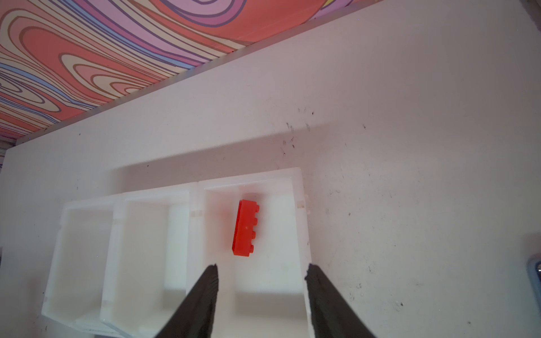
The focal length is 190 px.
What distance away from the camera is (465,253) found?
196 millimetres

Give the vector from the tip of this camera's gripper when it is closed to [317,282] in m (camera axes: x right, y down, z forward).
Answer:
(0.025, -0.006, -0.015)

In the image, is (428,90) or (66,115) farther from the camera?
(66,115)

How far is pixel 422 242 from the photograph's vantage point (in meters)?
0.209

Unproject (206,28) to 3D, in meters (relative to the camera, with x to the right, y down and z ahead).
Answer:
(-0.096, -0.237, 0.342)

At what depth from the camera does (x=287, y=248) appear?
247 mm

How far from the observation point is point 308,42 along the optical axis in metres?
0.315

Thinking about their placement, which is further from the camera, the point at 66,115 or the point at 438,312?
the point at 66,115

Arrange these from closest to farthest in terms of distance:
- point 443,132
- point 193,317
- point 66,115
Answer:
1. point 193,317
2. point 443,132
3. point 66,115

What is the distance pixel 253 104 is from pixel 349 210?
213mm

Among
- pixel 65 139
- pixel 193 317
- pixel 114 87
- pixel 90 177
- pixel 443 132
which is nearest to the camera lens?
pixel 193 317

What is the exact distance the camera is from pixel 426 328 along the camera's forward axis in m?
0.193

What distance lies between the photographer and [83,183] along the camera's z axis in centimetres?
41.2

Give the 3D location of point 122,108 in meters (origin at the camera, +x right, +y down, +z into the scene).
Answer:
(-0.310, -0.127, 0.429)

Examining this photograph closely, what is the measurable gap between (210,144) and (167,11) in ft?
0.710

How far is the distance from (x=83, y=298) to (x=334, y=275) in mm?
376

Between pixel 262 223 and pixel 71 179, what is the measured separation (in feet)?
1.517

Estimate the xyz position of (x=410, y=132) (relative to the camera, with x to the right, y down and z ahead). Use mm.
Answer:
(189, -42, 238)

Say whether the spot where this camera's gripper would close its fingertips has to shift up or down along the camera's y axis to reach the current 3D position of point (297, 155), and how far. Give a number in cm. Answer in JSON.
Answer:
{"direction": "up", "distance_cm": 6.8}

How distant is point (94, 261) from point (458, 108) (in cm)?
56.1

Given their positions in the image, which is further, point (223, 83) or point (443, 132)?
point (223, 83)

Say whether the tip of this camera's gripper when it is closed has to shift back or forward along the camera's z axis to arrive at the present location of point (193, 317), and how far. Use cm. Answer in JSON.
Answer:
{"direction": "back", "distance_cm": 3.2}

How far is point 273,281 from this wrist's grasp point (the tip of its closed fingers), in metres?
0.172

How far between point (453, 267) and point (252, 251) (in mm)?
215

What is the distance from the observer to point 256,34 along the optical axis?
0.361 m

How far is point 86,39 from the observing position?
0.340 metres

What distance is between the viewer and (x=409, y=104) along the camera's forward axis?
0.246 metres
